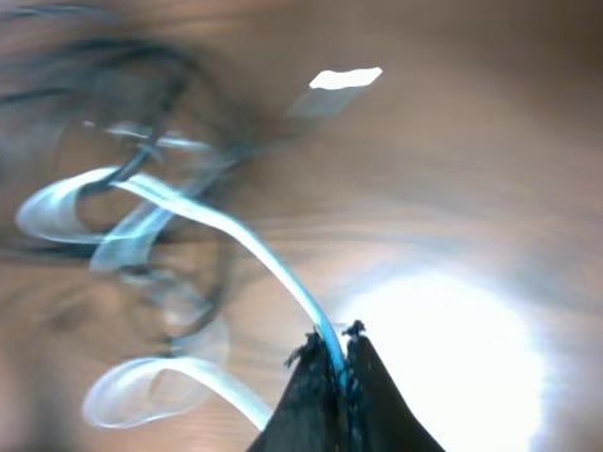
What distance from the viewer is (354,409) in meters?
0.066

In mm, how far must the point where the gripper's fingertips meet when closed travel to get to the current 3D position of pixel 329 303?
191

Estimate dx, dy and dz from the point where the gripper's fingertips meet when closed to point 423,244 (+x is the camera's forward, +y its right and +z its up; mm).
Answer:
(159, 72, 23)

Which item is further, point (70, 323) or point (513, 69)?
point (70, 323)

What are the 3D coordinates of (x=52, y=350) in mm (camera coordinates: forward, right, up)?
(406, -238, -120)

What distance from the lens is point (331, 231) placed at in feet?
0.915

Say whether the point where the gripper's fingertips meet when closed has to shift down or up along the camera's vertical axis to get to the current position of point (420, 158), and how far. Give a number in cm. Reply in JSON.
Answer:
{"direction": "up", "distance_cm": 7.6}

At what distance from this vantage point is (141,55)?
33.1cm

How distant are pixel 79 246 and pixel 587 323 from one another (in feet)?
1.299

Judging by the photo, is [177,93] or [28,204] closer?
[177,93]

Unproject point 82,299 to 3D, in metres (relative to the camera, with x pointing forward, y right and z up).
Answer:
(0.383, -0.198, -0.067)

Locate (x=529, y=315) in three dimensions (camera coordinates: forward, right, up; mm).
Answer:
(233, 136, -53)

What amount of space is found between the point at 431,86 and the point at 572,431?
22.3 centimetres

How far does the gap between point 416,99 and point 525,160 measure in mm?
74

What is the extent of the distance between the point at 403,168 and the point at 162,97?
0.651 ft

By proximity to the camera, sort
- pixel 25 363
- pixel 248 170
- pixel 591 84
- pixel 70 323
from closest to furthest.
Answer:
pixel 591 84 < pixel 248 170 < pixel 70 323 < pixel 25 363

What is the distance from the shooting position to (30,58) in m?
0.382

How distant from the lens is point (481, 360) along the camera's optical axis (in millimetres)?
246

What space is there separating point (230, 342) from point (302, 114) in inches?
7.10

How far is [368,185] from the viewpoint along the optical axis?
26.6cm

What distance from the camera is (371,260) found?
26.9cm

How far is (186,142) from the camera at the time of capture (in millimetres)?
321

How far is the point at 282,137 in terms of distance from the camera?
28.8 centimetres

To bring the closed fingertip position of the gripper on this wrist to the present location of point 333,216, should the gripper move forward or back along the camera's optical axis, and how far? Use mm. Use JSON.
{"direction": "forward", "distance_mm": 183}

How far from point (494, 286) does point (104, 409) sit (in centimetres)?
35.6

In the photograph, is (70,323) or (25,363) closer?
(70,323)

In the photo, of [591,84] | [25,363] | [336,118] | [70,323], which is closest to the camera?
[591,84]
